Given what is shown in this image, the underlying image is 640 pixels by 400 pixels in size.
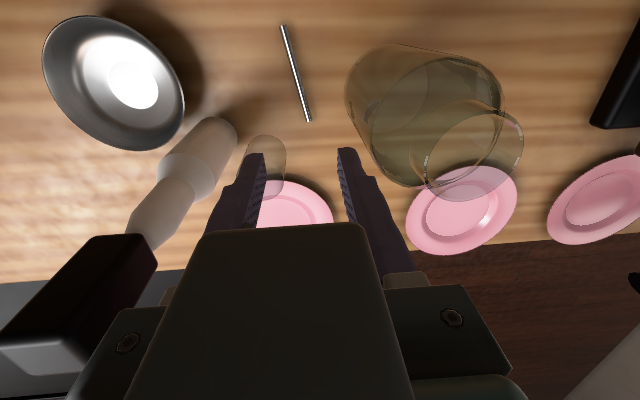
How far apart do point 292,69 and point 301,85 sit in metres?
0.022

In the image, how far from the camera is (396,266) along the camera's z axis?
8.2cm

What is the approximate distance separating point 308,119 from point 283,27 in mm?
114

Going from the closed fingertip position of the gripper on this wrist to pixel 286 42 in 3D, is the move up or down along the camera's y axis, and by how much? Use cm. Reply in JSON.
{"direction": "up", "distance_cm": 17.1}

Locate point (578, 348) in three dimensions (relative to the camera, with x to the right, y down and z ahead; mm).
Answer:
(2565, 1473, 2704)

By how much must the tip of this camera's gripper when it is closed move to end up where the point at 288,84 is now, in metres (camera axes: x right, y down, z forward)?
(-0.032, -0.135, 0.204)

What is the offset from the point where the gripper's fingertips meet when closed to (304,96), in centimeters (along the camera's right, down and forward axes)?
(-1.0, -11.9, 20.6)

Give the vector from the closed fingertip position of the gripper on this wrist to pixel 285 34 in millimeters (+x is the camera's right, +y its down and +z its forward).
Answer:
(-31, -178, 165)

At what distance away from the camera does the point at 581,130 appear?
17.20 inches

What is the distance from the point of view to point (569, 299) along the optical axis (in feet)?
7.348

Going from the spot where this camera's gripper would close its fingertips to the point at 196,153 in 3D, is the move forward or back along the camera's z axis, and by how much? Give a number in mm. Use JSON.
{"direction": "forward", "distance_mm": 120}

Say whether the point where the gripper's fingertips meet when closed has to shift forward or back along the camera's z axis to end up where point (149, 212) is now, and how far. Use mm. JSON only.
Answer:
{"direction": "forward", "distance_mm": 48}

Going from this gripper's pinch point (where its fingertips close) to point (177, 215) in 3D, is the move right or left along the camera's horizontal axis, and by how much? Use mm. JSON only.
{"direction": "left", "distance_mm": 111}

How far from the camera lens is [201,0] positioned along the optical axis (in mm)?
316

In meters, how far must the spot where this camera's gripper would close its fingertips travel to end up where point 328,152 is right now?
0.269

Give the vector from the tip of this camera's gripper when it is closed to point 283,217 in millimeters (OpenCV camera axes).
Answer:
(-54, 54, 319)

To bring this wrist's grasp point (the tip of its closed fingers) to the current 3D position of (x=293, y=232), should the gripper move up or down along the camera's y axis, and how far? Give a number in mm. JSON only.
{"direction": "down", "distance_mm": 29}

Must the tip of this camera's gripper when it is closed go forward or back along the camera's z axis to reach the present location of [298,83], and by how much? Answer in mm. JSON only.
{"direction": "forward", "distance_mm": 196}

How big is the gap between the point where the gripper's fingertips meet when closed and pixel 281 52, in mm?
251
